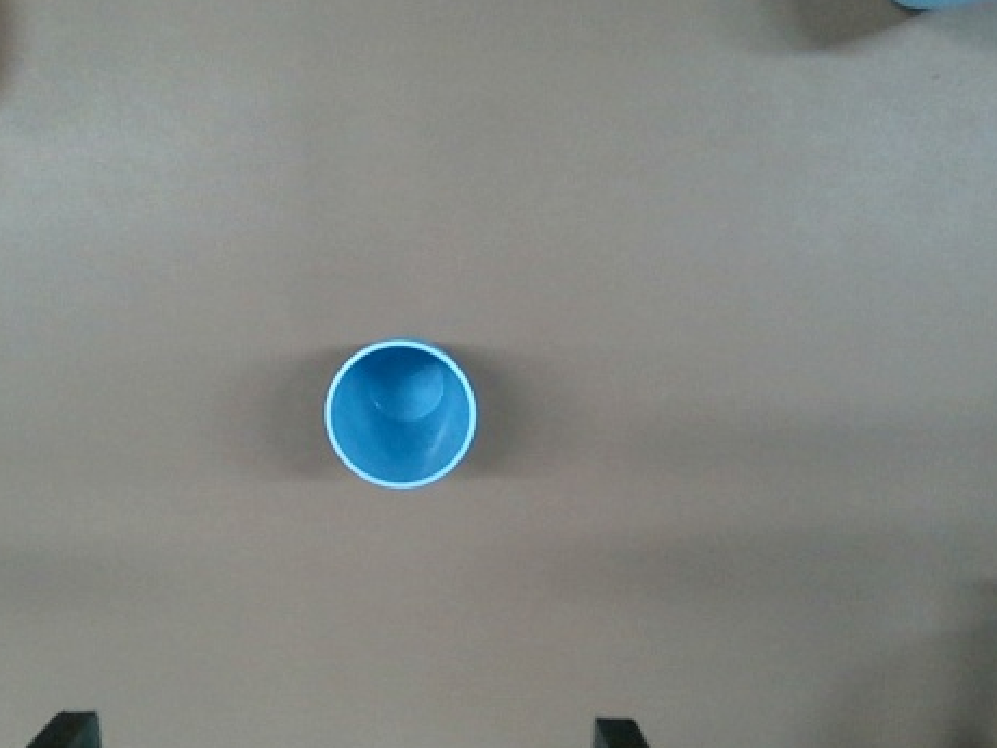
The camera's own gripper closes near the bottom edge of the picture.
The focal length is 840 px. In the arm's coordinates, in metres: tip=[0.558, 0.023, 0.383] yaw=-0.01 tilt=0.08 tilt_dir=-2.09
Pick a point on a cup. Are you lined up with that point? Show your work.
Cup: at (401, 403)
Spot straight below the gripper: (410, 415)
Gap right in the picture ≈ -0.006 m
Gap up in the picture ≈ 0.008 m
Picture right, in the arm's axes = (cos(yaw), sin(yaw)) = (cos(-0.01), sin(-0.01)) = (1.000, -0.010)
Picture up, in the arm's axes = (-sin(yaw), cos(yaw)) = (0.010, 1.000)
Move = gap right × picture right + gap up × picture up = -0.006 × (1.000, -0.010) + 0.008 × (0.010, 1.000) = (-0.006, 0.008) m
Target = tip + move = (0.558, 0.023) + (-0.006, 0.008) = (0.552, 0.031) m
Distance to move = √((-0.006)² + 0.008²) = 0.010 m
Lined up (within 0.02 m)? 0.010 < 0.02, so yes
